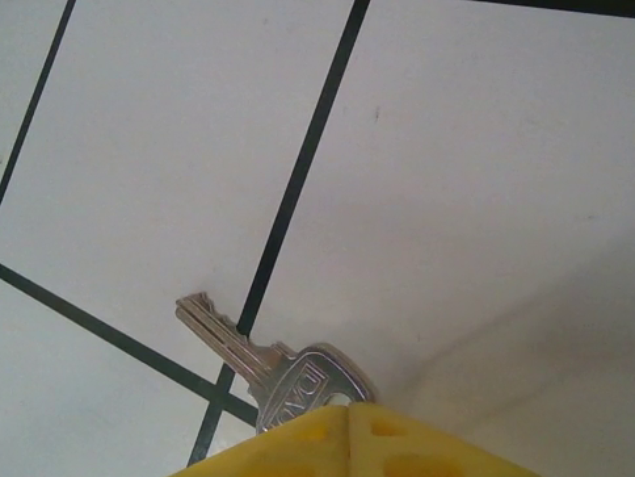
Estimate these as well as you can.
- Is the silvery key near (263, 362) more distant from the camera than 7 cm?
- Yes.
- Is point (371, 20) more distant from the camera than 4.8 cm?
- Yes.
- Is point (381, 463) more distant from the camera than 3.8 cm?
- Yes.
